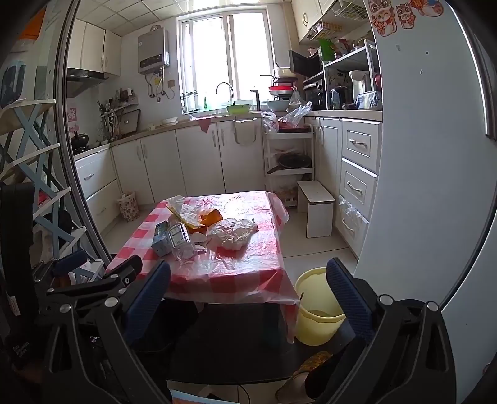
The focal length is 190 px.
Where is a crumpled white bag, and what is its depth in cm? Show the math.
Location: (233, 233)
Edge pixels: (206, 232), (251, 235)
Size in pixels = sqrt((251 - 206)^2 + (235 - 232)^2) = 45 px
Actual size ≈ 12.8 cm
Depth = focal length * actual size / size in pixels = 190 * 12.8 / 45 = 54.0 cm
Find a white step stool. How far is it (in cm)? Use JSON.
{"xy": [317, 208], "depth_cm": 110.0}
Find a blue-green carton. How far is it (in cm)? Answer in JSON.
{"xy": [161, 238], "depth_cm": 47.9}
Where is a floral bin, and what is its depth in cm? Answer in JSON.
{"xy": [129, 207], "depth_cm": 157.3}
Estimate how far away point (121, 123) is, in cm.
171.5
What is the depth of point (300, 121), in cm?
134.1
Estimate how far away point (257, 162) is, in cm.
160.9
